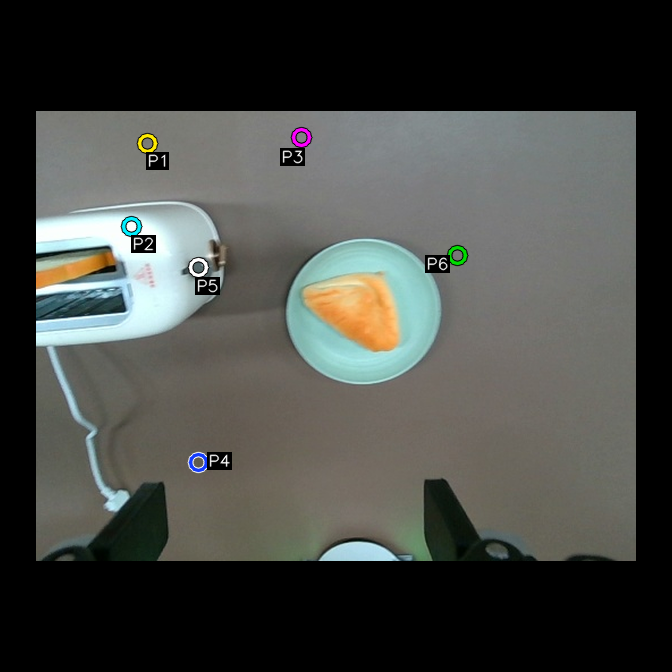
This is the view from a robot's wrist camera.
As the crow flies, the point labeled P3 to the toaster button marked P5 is 21.7cm.
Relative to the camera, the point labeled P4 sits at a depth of 67.8cm.
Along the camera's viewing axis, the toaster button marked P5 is 43.6cm out.
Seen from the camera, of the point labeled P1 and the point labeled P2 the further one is the point labeled P1.
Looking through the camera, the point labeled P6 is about 56.9cm away.
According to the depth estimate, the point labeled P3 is 52.5cm from the camera.
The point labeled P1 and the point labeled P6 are 41.5cm apart.
